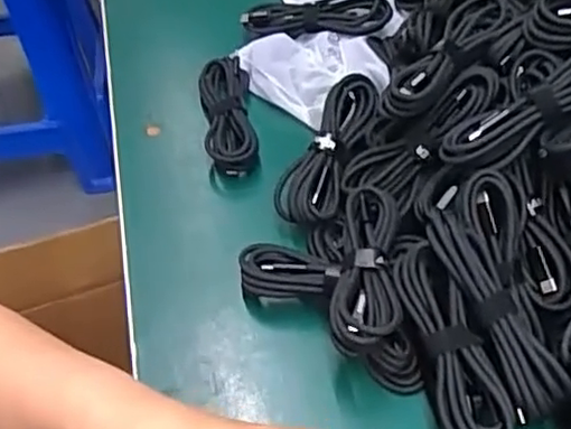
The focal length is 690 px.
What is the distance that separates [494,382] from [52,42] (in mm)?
1097

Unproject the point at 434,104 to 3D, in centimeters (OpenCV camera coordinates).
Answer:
(9.2, -6.8, 42.5)

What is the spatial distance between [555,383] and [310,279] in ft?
0.459

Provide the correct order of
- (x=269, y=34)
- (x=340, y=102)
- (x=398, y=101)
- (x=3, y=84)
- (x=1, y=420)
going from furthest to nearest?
(x=3, y=84) > (x=269, y=34) > (x=340, y=102) > (x=398, y=101) > (x=1, y=420)

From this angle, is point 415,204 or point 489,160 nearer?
point 489,160

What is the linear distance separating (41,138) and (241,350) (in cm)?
101.6

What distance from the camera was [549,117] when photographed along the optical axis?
0.374 metres

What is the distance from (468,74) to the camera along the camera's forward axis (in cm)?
42.0

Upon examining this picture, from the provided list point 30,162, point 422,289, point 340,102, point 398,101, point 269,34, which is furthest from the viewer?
point 30,162

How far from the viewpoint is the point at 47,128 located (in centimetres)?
129.2

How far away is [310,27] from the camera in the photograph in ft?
1.787

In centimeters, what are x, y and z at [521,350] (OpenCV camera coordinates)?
(11.6, 6.6, 33.7)

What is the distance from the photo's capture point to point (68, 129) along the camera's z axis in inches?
54.08

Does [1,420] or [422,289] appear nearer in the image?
[1,420]

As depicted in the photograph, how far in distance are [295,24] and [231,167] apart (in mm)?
148

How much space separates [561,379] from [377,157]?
0.176 m

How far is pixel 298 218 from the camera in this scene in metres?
0.435

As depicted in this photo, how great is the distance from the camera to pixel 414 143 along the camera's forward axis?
1.396ft

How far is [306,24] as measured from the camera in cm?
54.4

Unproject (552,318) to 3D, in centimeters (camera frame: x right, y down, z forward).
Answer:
(14.5, 5.6, 37.2)

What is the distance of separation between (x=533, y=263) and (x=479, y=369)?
3.01 inches

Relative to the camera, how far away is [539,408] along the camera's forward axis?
334 millimetres
